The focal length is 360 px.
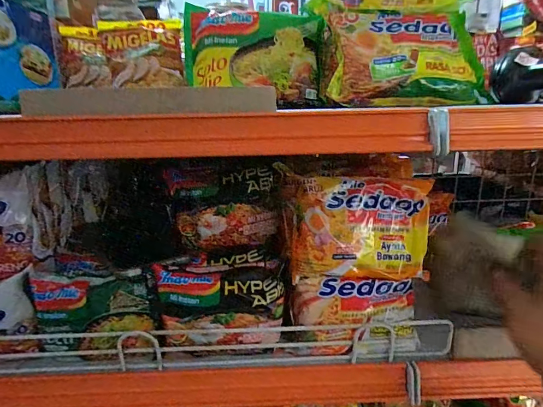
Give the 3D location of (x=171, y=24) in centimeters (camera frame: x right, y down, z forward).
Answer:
(-11.7, -21.1, 42.0)

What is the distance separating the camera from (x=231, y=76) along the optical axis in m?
0.351

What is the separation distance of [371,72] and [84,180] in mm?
373

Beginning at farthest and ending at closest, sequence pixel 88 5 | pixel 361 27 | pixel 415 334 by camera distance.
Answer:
pixel 88 5, pixel 415 334, pixel 361 27

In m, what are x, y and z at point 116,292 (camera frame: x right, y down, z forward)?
(-0.150, 0.086, 0.344)

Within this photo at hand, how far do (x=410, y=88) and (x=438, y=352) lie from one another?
0.266 m

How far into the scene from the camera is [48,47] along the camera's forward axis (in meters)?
0.407

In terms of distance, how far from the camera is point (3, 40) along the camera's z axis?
1.116ft

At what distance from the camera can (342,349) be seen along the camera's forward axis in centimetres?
36.4

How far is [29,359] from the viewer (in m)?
0.368

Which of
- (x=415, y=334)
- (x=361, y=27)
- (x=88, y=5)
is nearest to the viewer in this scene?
(x=361, y=27)

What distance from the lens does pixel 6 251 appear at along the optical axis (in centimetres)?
33.7

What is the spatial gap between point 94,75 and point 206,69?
0.600ft

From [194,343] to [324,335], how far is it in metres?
0.131

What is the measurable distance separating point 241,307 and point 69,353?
0.182 meters

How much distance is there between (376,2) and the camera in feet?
1.124

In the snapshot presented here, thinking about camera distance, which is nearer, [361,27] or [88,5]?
[361,27]

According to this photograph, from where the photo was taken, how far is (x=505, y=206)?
0.733 m

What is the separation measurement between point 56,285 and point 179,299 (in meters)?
0.123

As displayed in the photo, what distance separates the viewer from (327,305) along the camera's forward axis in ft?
1.162

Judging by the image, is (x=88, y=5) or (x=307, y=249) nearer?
(x=307, y=249)

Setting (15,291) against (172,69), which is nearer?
(15,291)

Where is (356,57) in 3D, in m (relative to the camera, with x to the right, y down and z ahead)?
(0.075, -0.130, 0.315)
